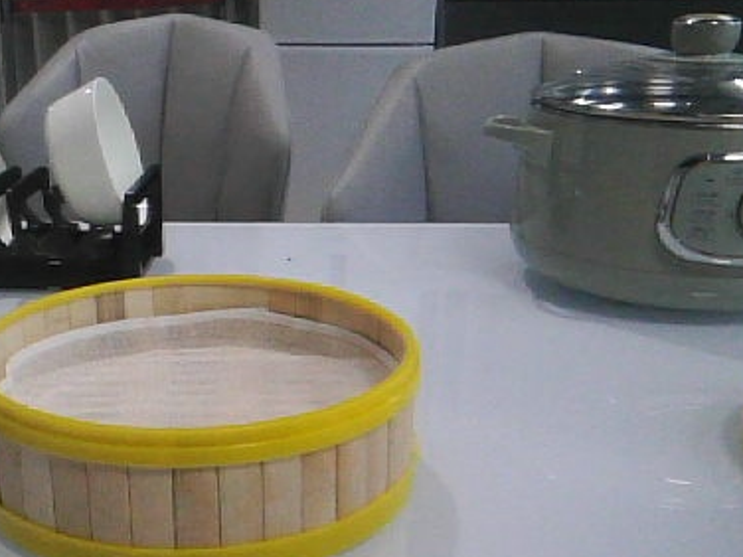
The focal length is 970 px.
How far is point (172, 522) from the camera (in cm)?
39.0
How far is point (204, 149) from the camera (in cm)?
153.6
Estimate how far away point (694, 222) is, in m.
0.638
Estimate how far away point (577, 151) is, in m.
0.681
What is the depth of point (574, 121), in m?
0.686
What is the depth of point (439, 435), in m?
0.535
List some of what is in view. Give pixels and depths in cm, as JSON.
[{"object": "glass pot lid", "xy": [706, 76], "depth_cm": 69.8}, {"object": "grey electric cooking pot", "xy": [698, 218], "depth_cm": 63.6}]
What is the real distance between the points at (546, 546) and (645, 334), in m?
0.308
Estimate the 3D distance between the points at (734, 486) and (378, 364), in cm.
18.6
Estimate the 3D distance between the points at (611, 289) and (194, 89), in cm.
102.5
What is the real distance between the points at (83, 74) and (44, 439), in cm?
132.5
